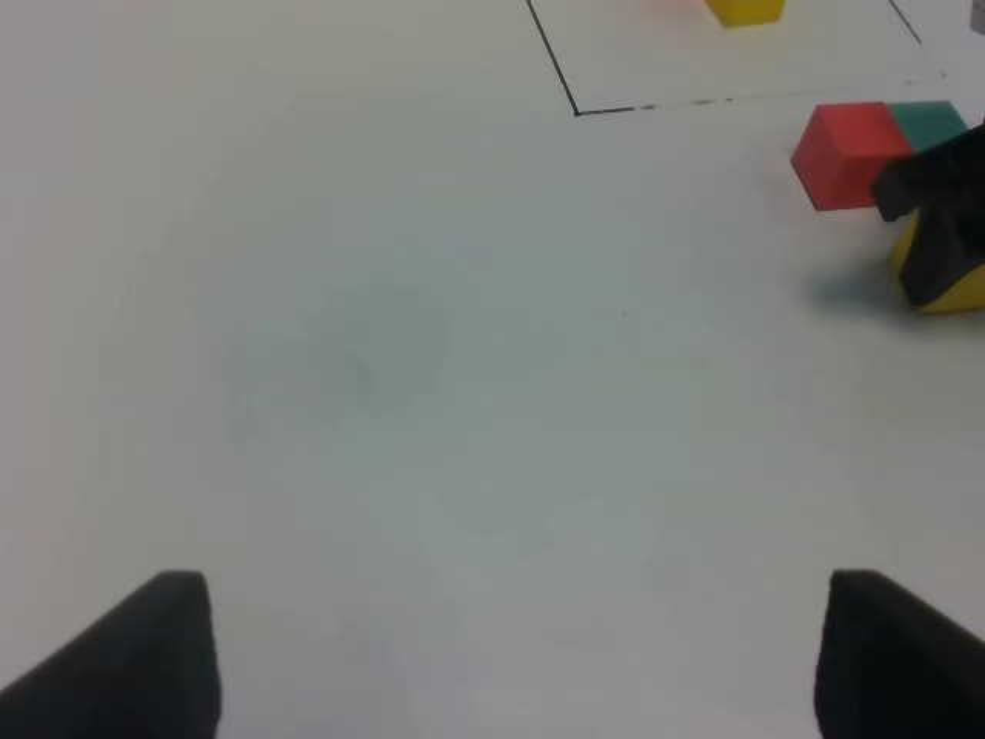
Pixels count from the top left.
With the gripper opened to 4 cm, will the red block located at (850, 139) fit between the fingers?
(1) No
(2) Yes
(1) No
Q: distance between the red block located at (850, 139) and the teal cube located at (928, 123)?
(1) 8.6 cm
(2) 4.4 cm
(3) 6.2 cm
(2) 4.4 cm
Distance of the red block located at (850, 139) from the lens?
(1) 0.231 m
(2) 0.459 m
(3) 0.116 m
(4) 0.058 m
(2) 0.459 m
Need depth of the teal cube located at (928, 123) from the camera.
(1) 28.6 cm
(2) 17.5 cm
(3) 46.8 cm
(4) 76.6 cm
(3) 46.8 cm
